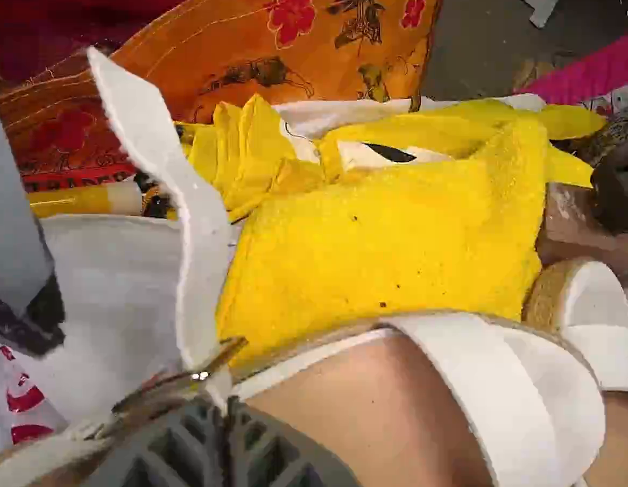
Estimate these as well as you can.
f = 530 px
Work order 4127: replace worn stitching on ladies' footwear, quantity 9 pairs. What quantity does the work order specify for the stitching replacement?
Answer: 9 pairs
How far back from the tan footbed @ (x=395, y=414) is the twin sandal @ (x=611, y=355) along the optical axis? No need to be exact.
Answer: 55 mm
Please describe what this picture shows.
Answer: A white strapped sandal is seen close up near a dark ridged gripper, with yellow cloth, a patterned orange fabric and other assorted items behind it.
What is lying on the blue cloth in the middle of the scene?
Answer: The cloth in the middle is yellow, not blue.
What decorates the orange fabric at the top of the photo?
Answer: The orange fabric bears red flowers and dark printed figures.
